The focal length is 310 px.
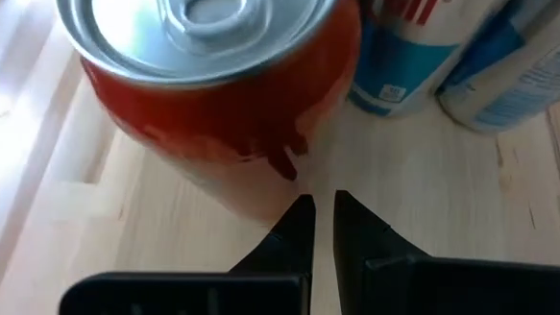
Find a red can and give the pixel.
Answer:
(211,94)

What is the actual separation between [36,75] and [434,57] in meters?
0.296

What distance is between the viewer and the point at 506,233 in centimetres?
19.4

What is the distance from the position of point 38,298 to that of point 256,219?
0.520ft

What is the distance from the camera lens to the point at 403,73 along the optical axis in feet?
0.446

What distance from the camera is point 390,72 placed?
0.139 metres

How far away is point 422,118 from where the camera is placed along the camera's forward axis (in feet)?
0.579

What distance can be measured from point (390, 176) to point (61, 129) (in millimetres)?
240

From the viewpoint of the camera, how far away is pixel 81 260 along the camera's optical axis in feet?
0.675

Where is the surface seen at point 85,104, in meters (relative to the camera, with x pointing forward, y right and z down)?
(0.245, -0.153, -0.042)

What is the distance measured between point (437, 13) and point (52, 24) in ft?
1.028

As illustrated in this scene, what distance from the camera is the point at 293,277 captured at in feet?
0.114

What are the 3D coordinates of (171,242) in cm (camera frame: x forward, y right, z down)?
(16.2, -5.6, 4.4)

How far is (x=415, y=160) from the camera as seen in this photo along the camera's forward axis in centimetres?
16.9

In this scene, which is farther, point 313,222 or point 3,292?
point 3,292

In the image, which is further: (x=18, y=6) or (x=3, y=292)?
(x=18, y=6)

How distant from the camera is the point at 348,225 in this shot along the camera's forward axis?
0.256ft

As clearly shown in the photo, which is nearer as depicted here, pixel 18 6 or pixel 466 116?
pixel 466 116
